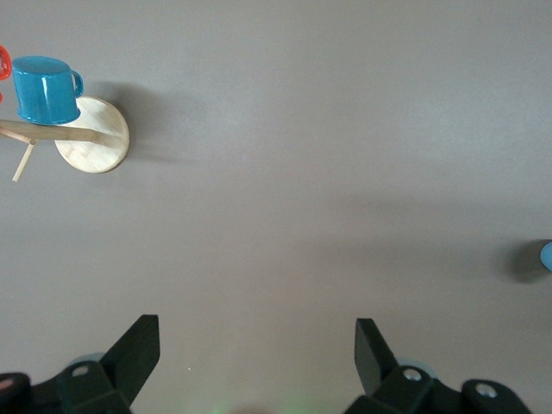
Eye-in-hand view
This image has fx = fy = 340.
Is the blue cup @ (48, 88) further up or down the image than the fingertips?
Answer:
The blue cup @ (48, 88) is further up in the image.
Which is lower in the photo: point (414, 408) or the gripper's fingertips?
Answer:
Point (414, 408) is lower in the photo.
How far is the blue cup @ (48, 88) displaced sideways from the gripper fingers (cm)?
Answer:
28.8 centimetres left, roughly.
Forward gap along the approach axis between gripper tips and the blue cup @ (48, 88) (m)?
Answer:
0.283 metres from the fingertips.
